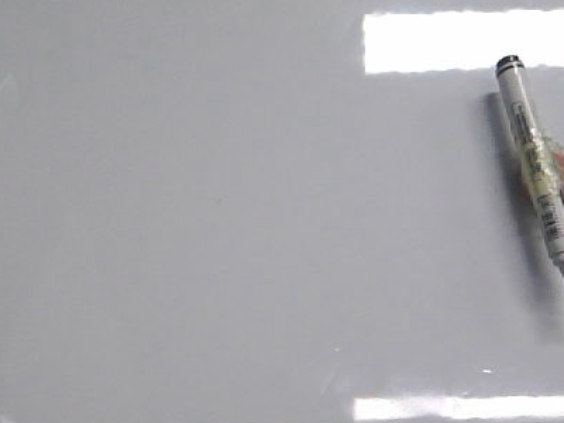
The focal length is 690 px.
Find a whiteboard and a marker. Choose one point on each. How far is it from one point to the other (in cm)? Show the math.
Whiteboard: pixel (200, 231), depth ≈ 36.2 cm
Marker: pixel (542, 182), depth ≈ 35.0 cm
Gap across the image ≈ 17.5 cm
Depth gap = 36.2 − 35.0 = 1.2 cm
Straight-line distance = √(gap across the image² + depth gap²) = √(17.5² + 1.2²) = 17.5 cm
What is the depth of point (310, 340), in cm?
35.0
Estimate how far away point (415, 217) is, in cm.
36.9
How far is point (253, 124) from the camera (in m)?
0.379
